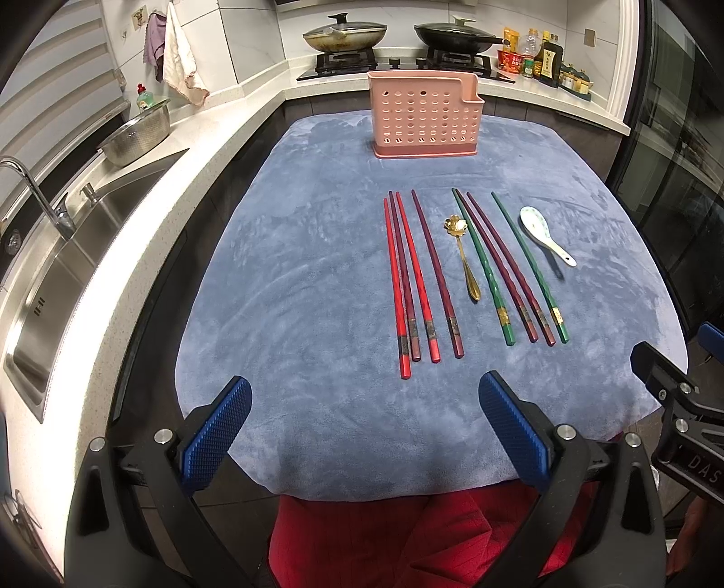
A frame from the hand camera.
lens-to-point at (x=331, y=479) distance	19.6 centimetres
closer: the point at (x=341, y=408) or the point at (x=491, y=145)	the point at (x=341, y=408)
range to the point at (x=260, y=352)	25.9 centimetres
